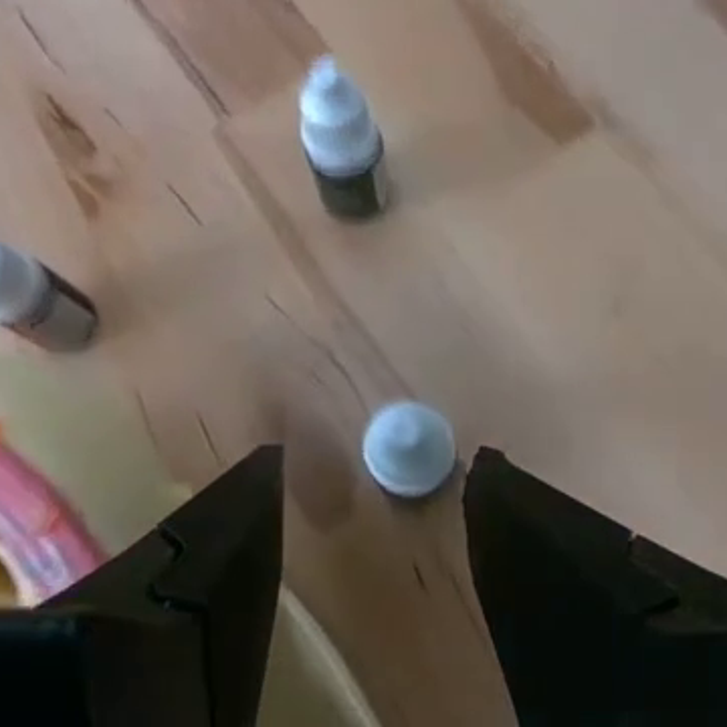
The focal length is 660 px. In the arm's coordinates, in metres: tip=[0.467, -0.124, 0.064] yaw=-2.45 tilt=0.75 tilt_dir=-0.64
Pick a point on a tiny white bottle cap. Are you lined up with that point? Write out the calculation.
Tiny white bottle cap: pixel (408, 443)
Spot straight below the gripper: (414, 524)
Gap right in the picture ~ 0.002 m
Gap up in the picture ~ 0.013 m
Picture right, in the arm's axes = (cos(yaw), sin(yaw)) = (cos(-2.45), sin(-2.45)) = (-0.770, -0.638)
Picture up, in the arm's axes = (-sin(yaw), cos(yaw)) = (0.638, -0.770)
Move = gap right * picture right + gap up * picture up = 0.002 * (-0.770, -0.638) + 0.013 * (0.638, -0.770) = (0.007, -0.011) m
Goal = tip + move = (0.467, -0.124) + (0.007, -0.011) = (0.474, -0.135) m
Distance to move = sqrt(0.007**2 + (-0.011)**2) = 0.013 m
Lined up (within 0.02 m)? 0.013 < 0.02, so yes
